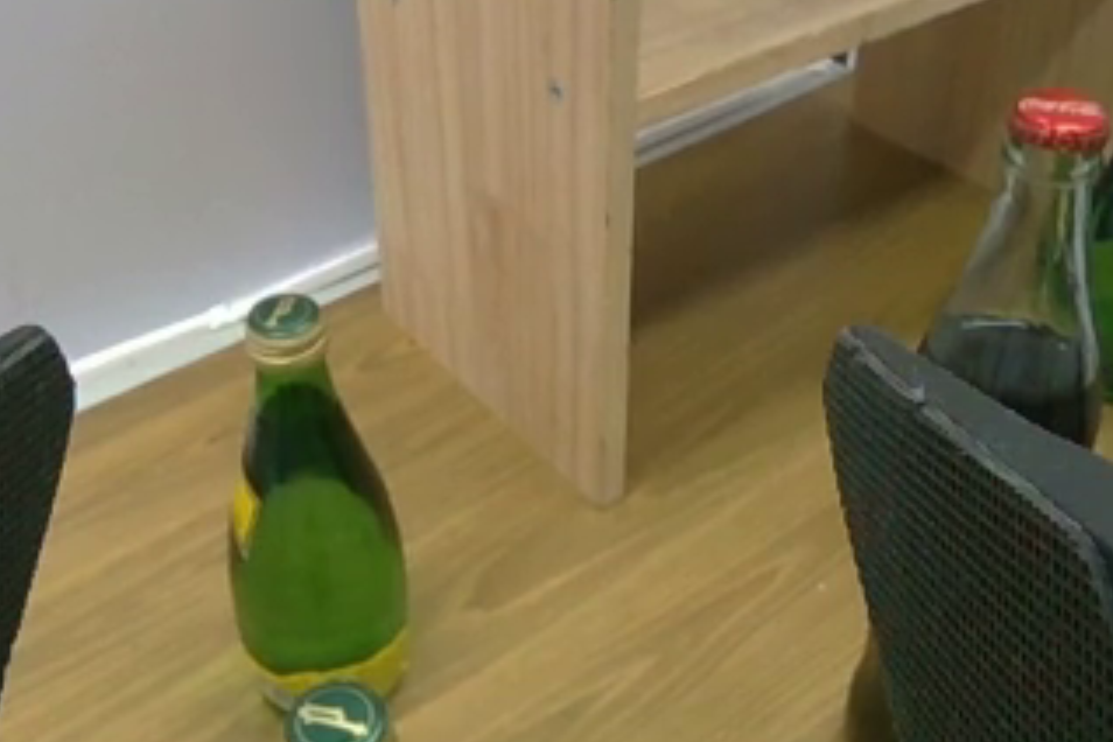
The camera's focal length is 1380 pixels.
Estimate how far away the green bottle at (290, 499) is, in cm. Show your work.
Physical size ≈ 5.6 cm
Edge pixels: (232, 506), (381, 490)
Size in pixels = √((381 − 232)² + (506 − 490)²) = 150 px
Depth = focal length × physical size / size in pixels = 1380 × 5.6 / 150 = 51.5 cm
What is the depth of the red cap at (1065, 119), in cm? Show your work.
Physical size ≈ 2.6 cm
Edge pixels: (1013, 119), (1107, 119)
Size in pixels = 1107 − 1013 = 94 px
Depth = focal length × physical size / size in pixels = 1380 × 2.6 / 94 = 38.2 cm
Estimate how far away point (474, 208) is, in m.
0.660
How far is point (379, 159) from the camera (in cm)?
72.9
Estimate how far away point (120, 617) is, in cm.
60.0
